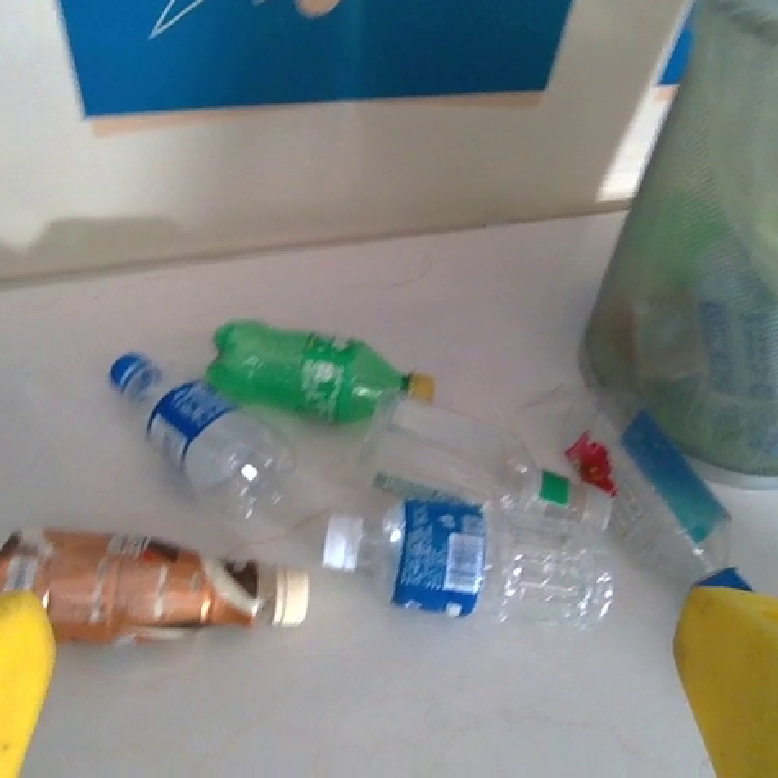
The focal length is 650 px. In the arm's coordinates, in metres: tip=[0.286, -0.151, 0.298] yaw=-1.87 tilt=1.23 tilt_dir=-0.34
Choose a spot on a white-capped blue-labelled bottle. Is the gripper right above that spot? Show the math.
White-capped blue-labelled bottle: at (446, 557)
Going straight down, the gripper lands: below the picture
Gap right in the picture: about 0.069 m
Gap up in the picture: about 0.136 m
Picture right, in the arm's axes = (cos(yaw), sin(yaw)) = (cos(-1.87), sin(-1.87)) = (-0.295, -0.956)
Picture up, in the arm's axes = (-sin(yaw), cos(yaw)) = (0.956, -0.295)
Move = gap right * picture right + gap up * picture up = 0.069 * (-0.295, -0.956) + 0.136 * (0.956, -0.295) = (0.110, -0.106) m
Target = tip + move = (0.286, -0.151) + (0.110, -0.106) = (0.396, -0.257) m
Length of the move = sqrt(0.110^2 + (-0.106)^2) = 0.153 m
Lined up (within 0.02 m)? 0.153 >= 0.02, so no
